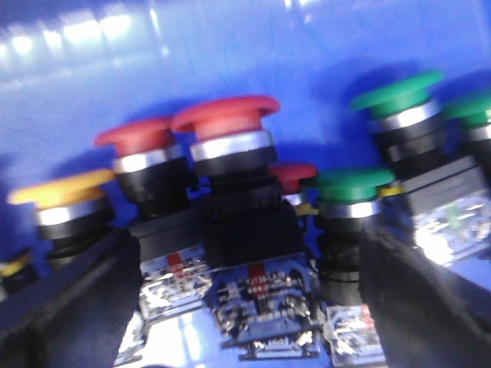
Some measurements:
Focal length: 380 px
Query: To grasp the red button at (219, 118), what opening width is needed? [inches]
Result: 0.4 in
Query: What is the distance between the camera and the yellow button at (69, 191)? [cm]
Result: 13.4 cm
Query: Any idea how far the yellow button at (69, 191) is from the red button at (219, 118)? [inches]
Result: 2.4 in
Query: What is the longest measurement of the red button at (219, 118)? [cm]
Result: 3.7 cm
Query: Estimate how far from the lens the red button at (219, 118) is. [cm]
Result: 12.2 cm
